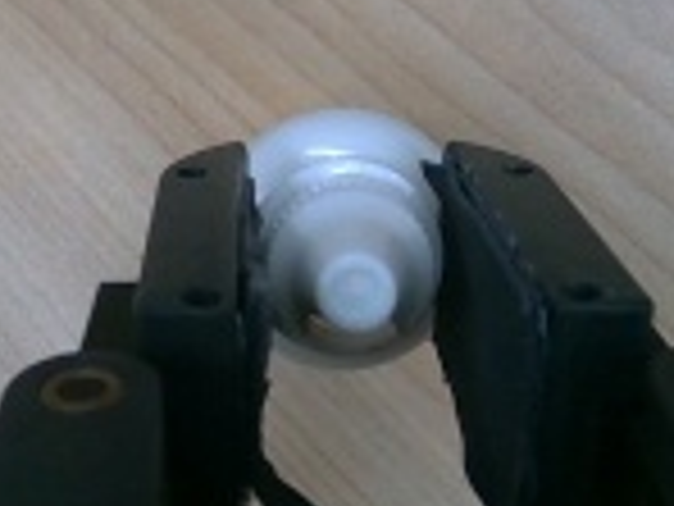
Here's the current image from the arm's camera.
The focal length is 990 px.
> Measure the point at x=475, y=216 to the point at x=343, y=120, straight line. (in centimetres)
about 2.7 cm
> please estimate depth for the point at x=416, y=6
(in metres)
about 0.158 m
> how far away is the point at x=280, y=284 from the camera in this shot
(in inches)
about 3.8 in
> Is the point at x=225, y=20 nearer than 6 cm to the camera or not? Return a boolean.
false
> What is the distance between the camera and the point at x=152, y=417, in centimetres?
about 6.7 cm
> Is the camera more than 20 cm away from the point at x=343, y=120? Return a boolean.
false
